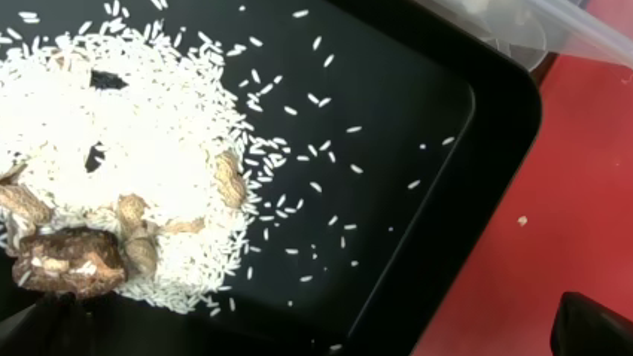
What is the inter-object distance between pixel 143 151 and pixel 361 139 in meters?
0.100

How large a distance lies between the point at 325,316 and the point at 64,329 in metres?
0.183

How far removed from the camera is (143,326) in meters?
0.226

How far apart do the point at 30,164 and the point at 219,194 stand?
0.080m

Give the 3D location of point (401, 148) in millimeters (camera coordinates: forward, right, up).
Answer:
(239, 42, 15)

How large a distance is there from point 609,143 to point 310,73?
16.9 centimetres

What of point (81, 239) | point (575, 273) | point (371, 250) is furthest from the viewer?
point (575, 273)

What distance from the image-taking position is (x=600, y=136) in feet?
0.841

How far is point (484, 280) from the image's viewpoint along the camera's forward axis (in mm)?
269

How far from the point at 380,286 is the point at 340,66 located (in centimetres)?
11.7

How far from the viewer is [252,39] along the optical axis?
212 millimetres

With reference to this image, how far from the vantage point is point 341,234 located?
24.6cm

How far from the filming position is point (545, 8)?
12.8 centimetres

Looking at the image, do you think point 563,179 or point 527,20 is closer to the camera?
point 527,20

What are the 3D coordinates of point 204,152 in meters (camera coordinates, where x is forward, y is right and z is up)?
(0.218, -0.050, 0.012)

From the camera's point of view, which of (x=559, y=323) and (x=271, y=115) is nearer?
(x=559, y=323)

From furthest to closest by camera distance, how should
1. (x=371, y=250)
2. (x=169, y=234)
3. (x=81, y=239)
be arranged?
(x=371, y=250)
(x=169, y=234)
(x=81, y=239)

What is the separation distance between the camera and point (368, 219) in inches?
9.71

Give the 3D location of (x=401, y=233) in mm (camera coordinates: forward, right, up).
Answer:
(252, 44, -28)

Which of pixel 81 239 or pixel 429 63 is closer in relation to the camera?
pixel 81 239

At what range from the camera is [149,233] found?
0.218 meters

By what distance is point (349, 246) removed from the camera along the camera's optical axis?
0.816ft

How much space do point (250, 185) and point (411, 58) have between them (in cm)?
9.7
